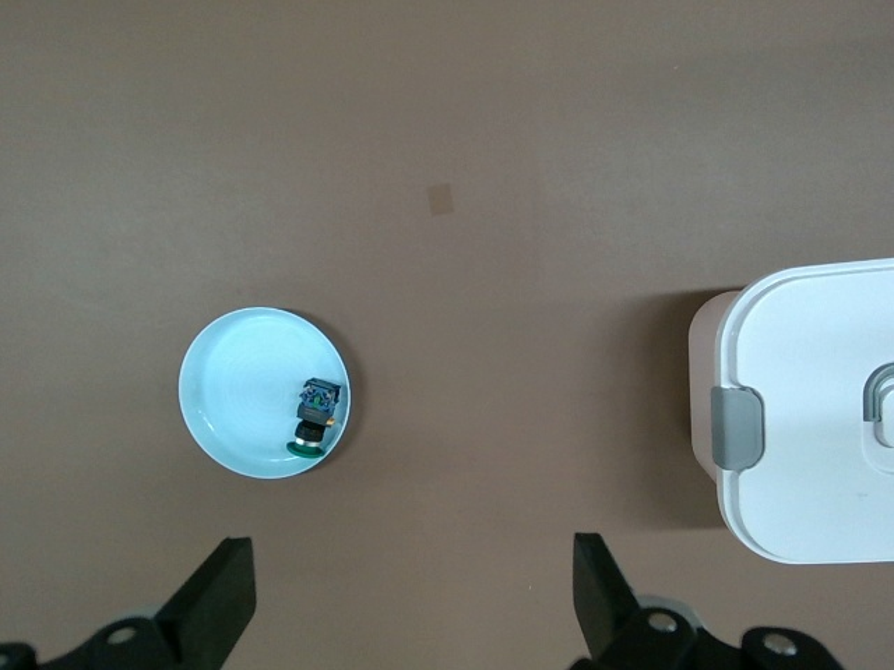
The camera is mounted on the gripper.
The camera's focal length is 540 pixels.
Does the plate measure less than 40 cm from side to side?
Yes
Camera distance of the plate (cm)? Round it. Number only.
59
